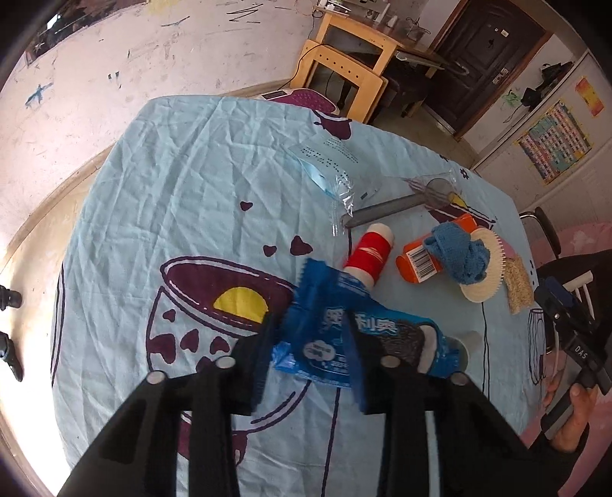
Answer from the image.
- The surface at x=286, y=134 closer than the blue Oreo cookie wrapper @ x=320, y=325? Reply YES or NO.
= NO
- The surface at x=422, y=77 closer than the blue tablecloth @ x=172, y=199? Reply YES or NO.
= NO
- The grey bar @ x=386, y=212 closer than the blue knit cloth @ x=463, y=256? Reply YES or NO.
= NO
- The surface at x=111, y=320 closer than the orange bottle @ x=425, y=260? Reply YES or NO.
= YES
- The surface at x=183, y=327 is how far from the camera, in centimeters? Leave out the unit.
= 11.2
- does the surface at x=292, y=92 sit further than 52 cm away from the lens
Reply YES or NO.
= YES
